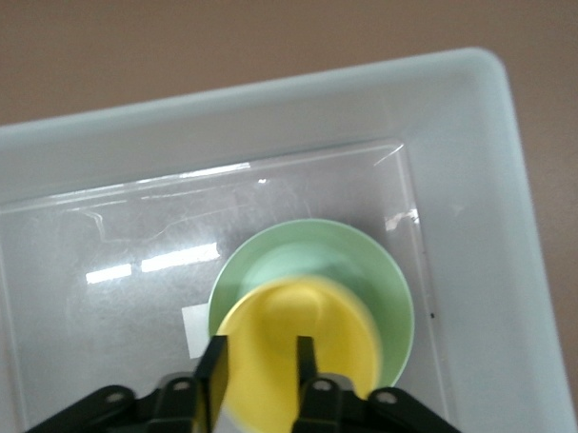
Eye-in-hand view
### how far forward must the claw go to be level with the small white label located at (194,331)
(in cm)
That'd be 9.0 cm.

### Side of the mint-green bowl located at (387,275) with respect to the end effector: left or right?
The mint-green bowl located at (387,275)? right.

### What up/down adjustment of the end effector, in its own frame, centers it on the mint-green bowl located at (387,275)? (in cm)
The gripper should go 3.1 cm up.

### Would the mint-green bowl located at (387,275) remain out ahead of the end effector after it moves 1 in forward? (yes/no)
Yes.

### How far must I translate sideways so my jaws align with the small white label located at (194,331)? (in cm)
5.2 cm left, more or less.

